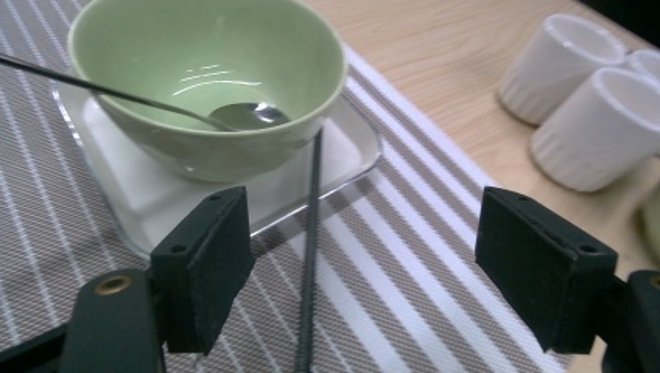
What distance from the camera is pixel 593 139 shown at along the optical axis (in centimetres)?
21.7

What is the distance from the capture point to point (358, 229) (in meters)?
0.194

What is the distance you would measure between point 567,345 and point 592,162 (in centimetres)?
20.7

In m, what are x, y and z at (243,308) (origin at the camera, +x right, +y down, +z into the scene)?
(-0.041, 0.057, 0.157)

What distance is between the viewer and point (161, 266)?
0.217ft

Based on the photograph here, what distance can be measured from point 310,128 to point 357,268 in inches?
3.11

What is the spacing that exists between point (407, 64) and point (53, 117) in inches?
10.36

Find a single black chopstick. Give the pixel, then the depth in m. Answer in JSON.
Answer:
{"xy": [310, 257], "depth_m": 0.177}

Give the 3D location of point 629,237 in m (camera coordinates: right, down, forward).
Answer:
(0.213, 0.036, 0.238)

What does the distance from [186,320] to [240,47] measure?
0.184 m

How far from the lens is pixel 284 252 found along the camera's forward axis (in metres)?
0.177

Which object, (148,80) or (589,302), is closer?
(589,302)

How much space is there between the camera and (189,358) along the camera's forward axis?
131mm

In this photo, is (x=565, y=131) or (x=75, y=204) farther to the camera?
(x=565, y=131)

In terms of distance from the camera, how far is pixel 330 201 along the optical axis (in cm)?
20.2

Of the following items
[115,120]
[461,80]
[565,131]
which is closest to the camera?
[115,120]

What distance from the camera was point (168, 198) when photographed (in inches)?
7.06

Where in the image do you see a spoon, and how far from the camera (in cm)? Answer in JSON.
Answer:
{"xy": [249, 115], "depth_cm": 19.5}

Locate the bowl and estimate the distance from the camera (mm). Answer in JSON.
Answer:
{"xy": [206, 73], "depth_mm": 210}

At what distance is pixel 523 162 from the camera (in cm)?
26.0
